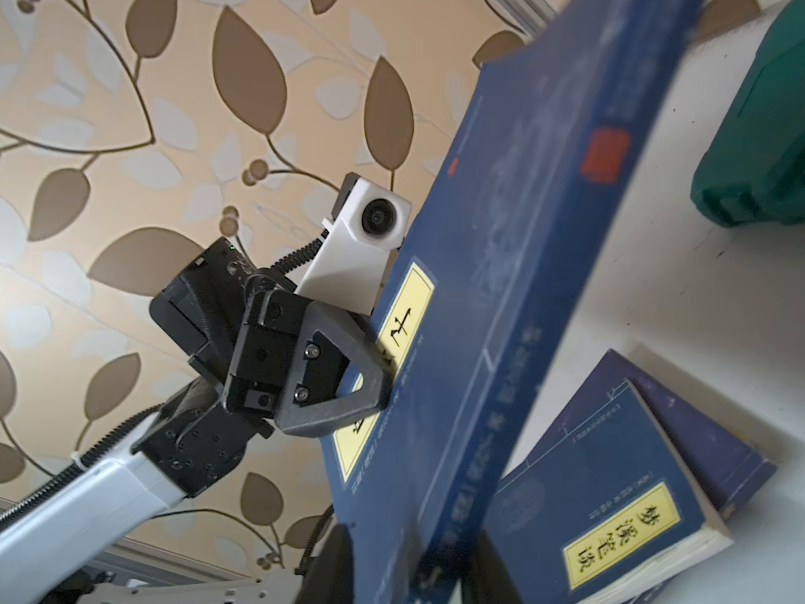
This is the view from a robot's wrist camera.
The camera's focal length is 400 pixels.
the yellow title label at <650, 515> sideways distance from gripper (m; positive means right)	0.159
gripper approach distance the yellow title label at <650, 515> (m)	0.116
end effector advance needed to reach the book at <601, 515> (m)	0.136
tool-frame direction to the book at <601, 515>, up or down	down
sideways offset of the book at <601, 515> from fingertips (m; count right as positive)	0.143
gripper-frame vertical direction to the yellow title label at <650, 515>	down
